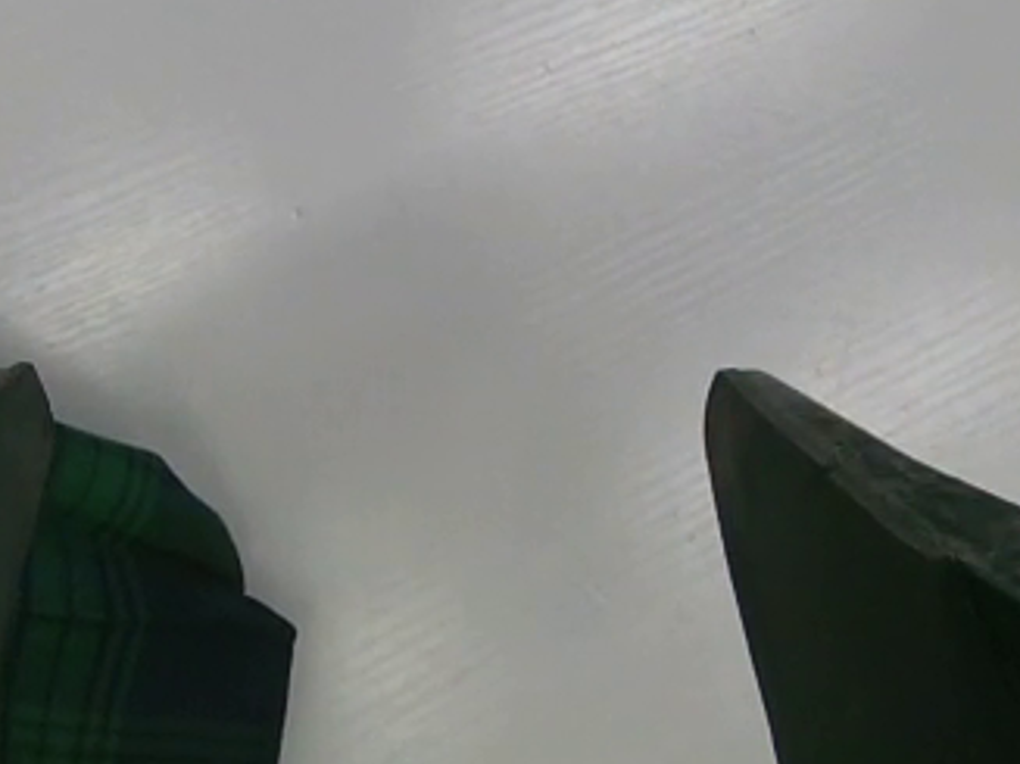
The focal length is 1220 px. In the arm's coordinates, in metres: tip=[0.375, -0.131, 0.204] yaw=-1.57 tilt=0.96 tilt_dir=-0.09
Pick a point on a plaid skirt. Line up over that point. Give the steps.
Plaid skirt: pixel (166, 743)
Spot straight below the gripper: (318, 360)
Error right in the picture ≈ -0.038 m
Error up in the picture ≈ -0.090 m
Picture right, in the arm's axes = (cos(yaw), sin(yaw)) = (cos(-1.57), sin(-1.57)) = (0.001, -1.000)
Picture up, in the arm's axes = (-sin(yaw), cos(yaw)) = (1.000, 0.001)
Move = error right × picture right + error up × picture up = -0.038 × (0.001, -1.000) + (-0.090) × (1.000, 0.001) = (-0.090, 0.038) m
Target = tip + move = (0.375, -0.131) + (-0.090, 0.038) = (0.285, -0.093) m
Distance to move = √((-0.090)² + 0.038²) = 0.098 m
Lined up before moving (within 0.02 m)? 0.098 ≥ 0.02, so no
